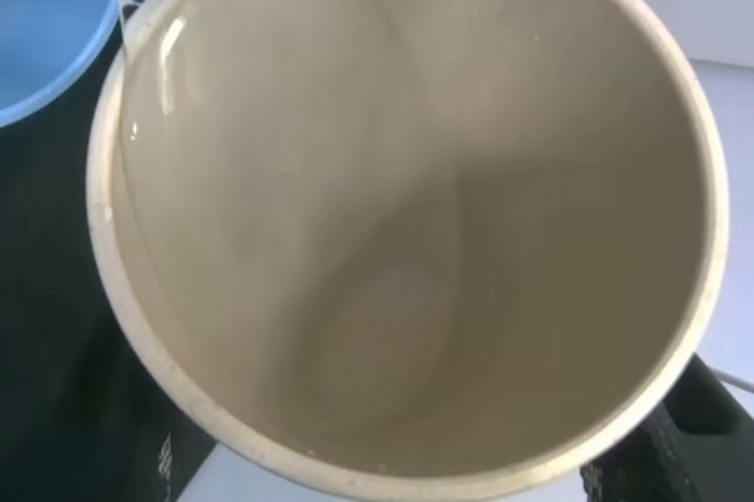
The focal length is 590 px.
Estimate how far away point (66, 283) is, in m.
0.246
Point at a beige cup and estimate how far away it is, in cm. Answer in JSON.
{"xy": [406, 212], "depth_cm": 12.7}
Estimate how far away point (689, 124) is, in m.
0.080
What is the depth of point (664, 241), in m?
0.082
